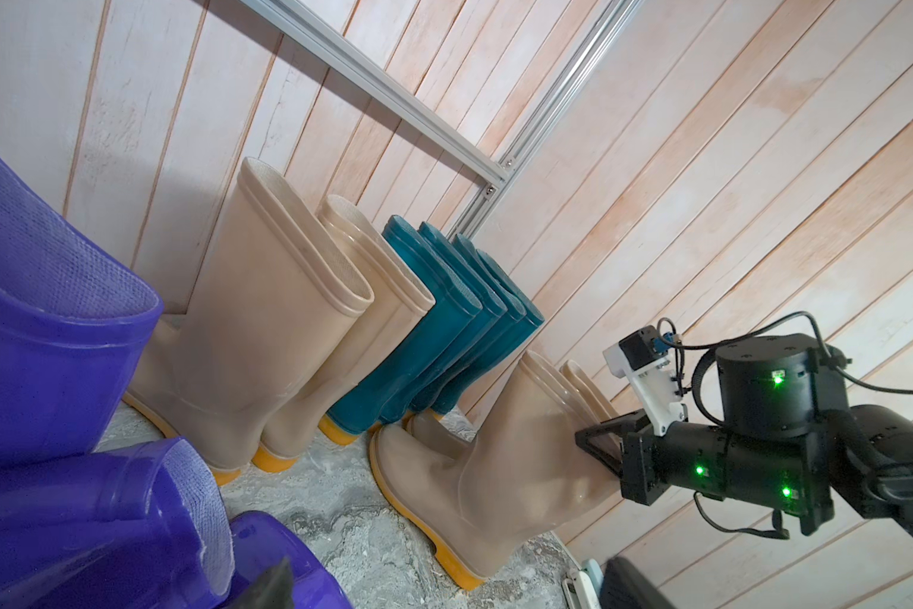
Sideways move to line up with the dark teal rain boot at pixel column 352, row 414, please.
Left by 12.3 cm
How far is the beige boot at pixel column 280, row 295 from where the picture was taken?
30.9 cm
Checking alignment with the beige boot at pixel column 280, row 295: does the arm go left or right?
Left
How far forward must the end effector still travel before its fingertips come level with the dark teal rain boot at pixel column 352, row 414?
36.4 cm
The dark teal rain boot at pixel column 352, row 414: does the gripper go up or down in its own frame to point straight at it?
Down
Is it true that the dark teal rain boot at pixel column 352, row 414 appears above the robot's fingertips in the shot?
Yes
